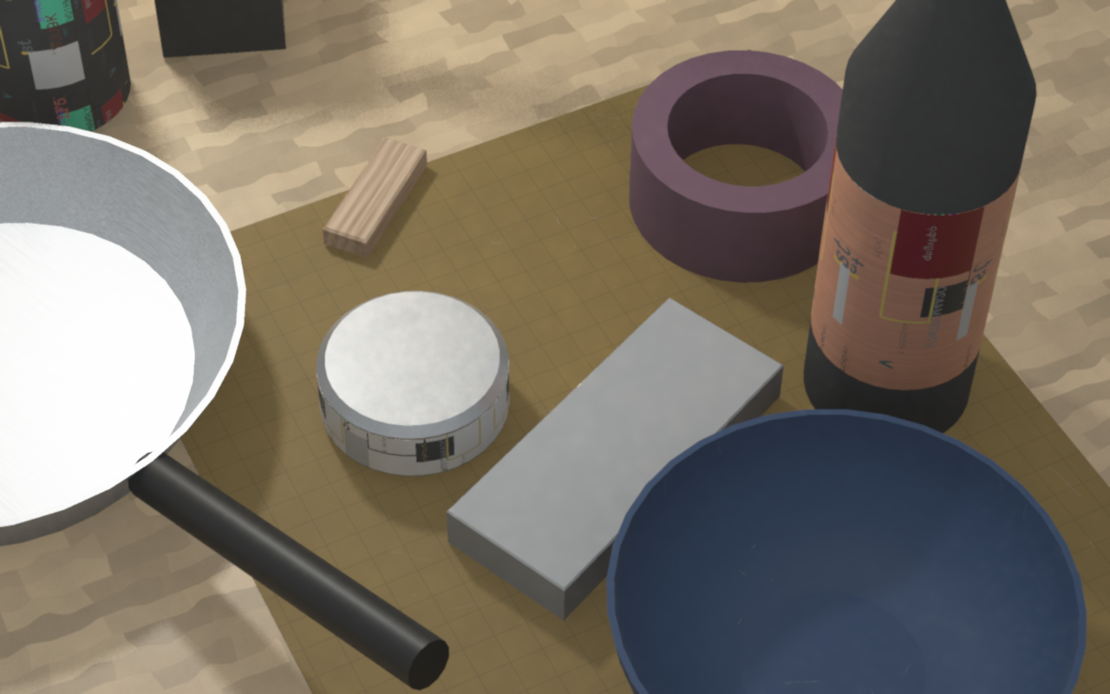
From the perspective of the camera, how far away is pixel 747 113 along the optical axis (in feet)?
3.84

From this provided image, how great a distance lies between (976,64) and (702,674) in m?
0.27

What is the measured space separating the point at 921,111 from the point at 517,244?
27.8 cm

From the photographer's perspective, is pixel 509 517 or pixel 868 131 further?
pixel 509 517

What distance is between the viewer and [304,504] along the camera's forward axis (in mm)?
1040

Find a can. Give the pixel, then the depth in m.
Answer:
(414, 383), 1.039 m

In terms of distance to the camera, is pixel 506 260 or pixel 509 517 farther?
pixel 506 260

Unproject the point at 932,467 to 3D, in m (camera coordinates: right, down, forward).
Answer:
(0.159, 0.051, 1.004)

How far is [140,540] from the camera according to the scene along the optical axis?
40.46 inches

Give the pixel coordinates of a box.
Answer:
(607,454)

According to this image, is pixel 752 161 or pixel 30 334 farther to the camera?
pixel 752 161

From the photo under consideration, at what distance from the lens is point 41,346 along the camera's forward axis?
1091 millimetres

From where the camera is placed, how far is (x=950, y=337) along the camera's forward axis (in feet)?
3.32

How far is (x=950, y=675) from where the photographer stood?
0.98 metres

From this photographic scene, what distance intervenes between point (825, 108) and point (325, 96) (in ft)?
0.84

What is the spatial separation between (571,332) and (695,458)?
5.33 inches

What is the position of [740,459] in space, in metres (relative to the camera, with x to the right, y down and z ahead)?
(0.078, 0.047, 1.006)

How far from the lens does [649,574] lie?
98.2cm

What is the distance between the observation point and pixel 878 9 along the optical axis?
1.25 meters
